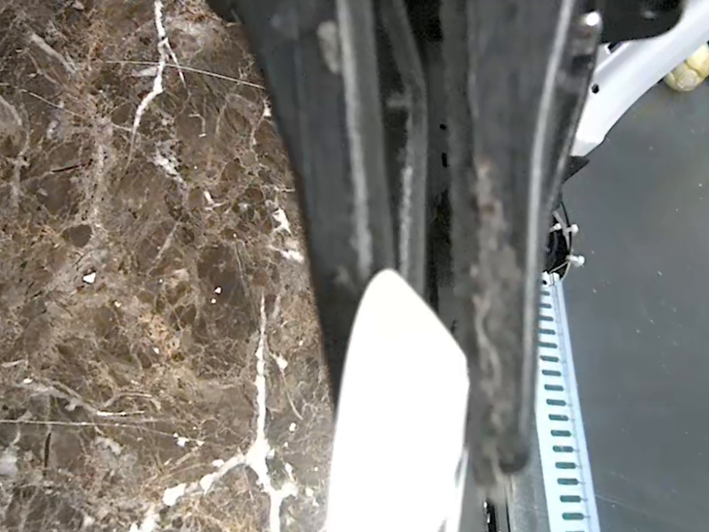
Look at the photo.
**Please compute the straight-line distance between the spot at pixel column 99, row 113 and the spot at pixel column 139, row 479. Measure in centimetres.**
24.6 cm.

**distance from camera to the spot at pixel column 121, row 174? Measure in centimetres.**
48.5 cm.

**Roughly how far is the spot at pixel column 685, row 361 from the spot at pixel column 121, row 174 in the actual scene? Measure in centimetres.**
48.6 cm.

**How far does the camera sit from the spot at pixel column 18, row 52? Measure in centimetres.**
50.2 cm.

